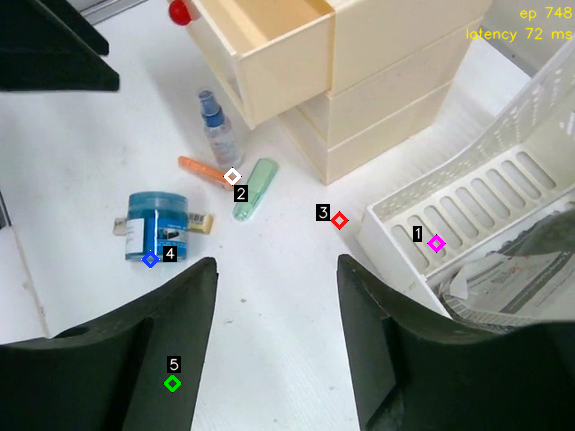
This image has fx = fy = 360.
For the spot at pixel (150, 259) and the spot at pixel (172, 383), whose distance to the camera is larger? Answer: The spot at pixel (150, 259), by depth.
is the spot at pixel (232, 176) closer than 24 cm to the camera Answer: No
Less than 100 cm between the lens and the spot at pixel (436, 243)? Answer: Yes
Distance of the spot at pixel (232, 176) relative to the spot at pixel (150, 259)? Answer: Roughly 14.3 cm.
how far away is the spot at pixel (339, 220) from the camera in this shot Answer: I'd estimate 42.5 cm.
